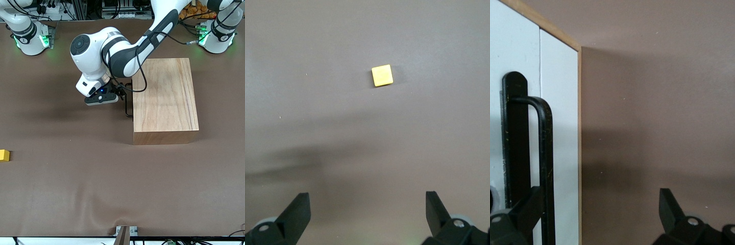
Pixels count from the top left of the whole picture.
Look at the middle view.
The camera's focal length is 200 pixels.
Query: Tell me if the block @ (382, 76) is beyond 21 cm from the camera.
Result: Yep
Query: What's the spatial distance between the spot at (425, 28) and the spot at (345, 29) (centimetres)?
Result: Around 22.3 cm
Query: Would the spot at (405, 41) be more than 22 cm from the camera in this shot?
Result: Yep
